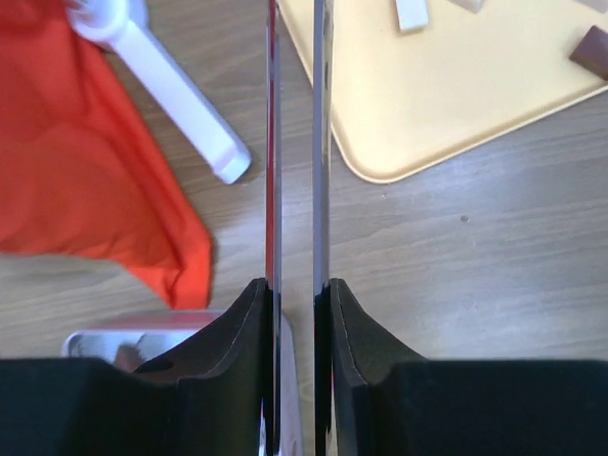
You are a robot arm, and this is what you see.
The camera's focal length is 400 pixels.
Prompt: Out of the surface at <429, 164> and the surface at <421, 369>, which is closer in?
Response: The surface at <421, 369>.

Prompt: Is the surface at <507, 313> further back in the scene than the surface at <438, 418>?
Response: Yep.

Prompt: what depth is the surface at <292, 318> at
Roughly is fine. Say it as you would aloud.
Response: Thirty-five centimetres.

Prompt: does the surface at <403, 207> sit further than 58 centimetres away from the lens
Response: Nope.

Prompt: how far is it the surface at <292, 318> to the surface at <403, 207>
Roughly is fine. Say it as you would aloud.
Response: Fourteen centimetres.

